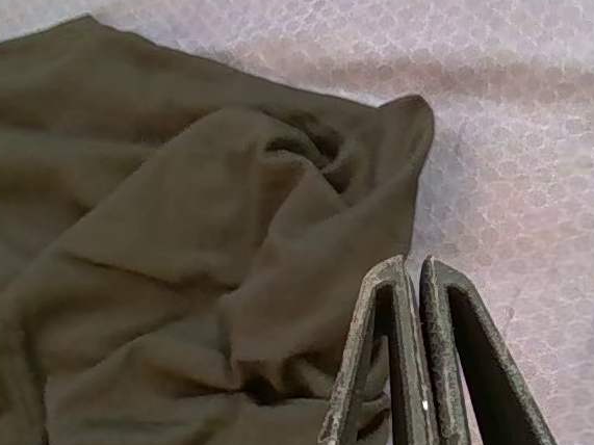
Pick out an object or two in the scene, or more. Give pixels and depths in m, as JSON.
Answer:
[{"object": "bunched sleeve", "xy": [191, 323], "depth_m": 0.235}]

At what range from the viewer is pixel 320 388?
0.214 meters

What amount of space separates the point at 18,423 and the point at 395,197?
15.6cm

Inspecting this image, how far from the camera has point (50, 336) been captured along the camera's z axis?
245 mm

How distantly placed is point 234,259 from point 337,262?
0.039 metres

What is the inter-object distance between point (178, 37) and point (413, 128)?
0.110 m

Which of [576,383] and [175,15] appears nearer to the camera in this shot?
[576,383]

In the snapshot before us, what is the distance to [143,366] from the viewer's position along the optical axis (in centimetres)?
22.6

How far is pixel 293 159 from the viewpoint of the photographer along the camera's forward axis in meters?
0.234

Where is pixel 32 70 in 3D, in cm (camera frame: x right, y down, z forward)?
(-10.9, -6.3, 29.5)

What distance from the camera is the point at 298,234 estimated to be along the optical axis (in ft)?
0.732

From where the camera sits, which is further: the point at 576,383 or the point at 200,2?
the point at 200,2

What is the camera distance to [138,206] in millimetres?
243

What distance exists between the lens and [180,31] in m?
0.284

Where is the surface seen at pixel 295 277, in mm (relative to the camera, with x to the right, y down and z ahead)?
(0, 18, 217)

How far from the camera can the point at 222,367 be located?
0.727ft

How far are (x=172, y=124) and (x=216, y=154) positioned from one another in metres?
0.033
